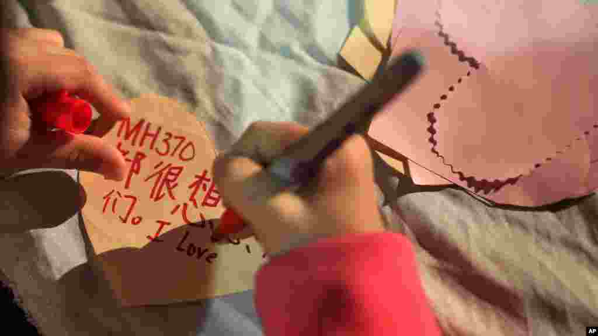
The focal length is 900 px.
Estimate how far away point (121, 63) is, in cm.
47.8
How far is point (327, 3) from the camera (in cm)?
50.9
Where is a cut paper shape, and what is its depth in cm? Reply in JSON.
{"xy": [164, 213], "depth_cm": 46.8}
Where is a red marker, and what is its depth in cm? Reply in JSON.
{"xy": [333, 131], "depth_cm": 36.4}
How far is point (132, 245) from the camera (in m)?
0.464
